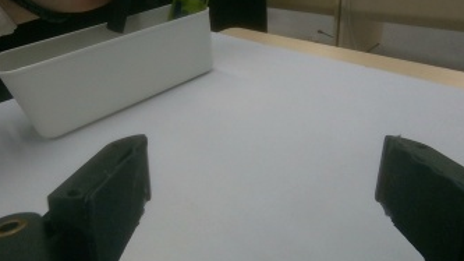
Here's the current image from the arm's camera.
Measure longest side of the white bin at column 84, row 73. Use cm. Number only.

25.6

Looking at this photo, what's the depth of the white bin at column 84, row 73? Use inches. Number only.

14.1

